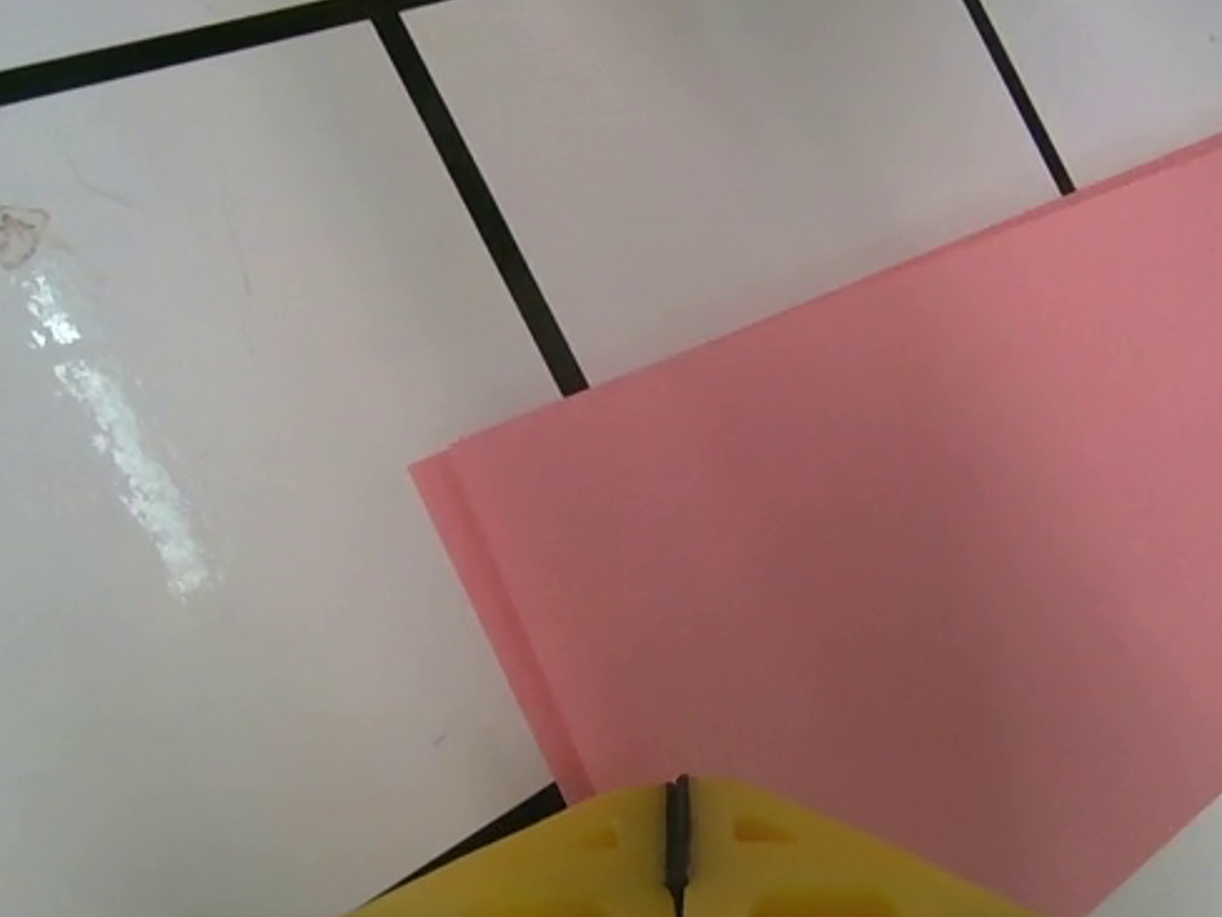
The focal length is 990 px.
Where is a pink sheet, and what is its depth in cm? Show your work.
Pixel: (985, 552)
Edges: (910, 265), (1146, 856)
Size in the image = √((1146 - 910)² + (856 - 265)²) = 636 px
True size ≈ 9.8 cm
Distance from the camera = focal length · true size / size in the image = 990 · 9.8 / 636 = 15.3 cm
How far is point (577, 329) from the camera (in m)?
0.130
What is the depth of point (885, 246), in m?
0.152
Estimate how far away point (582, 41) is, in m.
0.138
